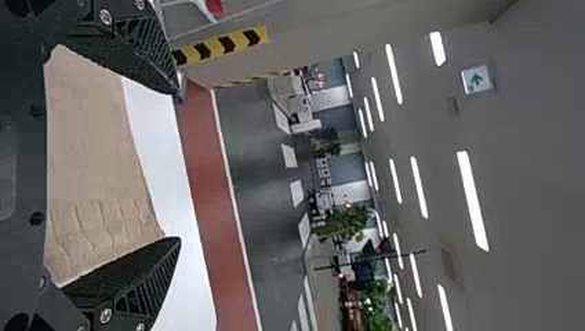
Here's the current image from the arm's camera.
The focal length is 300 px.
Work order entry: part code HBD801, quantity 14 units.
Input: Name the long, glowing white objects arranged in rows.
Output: Ceiling lights
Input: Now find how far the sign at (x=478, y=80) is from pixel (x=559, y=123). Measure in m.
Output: 0.82 metres
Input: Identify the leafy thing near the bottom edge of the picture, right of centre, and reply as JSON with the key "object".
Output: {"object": "green plant"}
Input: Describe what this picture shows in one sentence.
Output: A sideways view from a gripper with two black ridged fingers shows a tan, cloth-like item on a white surface, with a large indoor space beyond that has a grey floor with a red strip, plants and rows of ceiling lights.
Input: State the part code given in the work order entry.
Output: HBD801
